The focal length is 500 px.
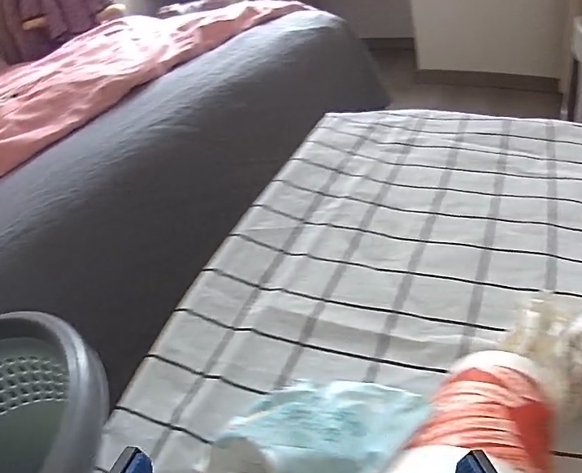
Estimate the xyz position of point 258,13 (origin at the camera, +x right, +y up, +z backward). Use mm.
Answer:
(-72, 501, -1035)

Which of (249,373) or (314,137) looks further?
(314,137)

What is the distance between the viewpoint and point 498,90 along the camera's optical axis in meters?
1.745

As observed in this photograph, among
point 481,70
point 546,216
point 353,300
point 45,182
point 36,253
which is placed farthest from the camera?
point 481,70

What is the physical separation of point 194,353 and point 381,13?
7.247 feet

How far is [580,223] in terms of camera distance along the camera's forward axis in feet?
1.095

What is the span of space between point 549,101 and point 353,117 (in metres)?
1.433

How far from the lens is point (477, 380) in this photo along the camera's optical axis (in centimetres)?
18.2

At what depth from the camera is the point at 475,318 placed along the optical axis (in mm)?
280

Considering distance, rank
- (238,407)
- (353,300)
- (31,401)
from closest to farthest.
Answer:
(238,407)
(353,300)
(31,401)

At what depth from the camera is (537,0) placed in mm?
1520

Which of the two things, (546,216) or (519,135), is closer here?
(546,216)

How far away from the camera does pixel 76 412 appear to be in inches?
9.74

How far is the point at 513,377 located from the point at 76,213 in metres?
0.496

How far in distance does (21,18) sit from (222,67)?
1.347m

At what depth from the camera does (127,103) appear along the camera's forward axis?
709 mm

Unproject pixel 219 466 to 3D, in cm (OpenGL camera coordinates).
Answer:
(-3.5, -10.9, -21.9)

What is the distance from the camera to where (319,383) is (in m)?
0.264

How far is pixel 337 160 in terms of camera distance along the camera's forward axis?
0.460 meters

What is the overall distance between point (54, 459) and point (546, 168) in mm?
438

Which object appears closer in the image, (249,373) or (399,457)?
(399,457)

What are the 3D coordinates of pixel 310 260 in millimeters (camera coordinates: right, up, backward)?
(13, -17, -351)

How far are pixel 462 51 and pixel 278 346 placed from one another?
72.12 inches
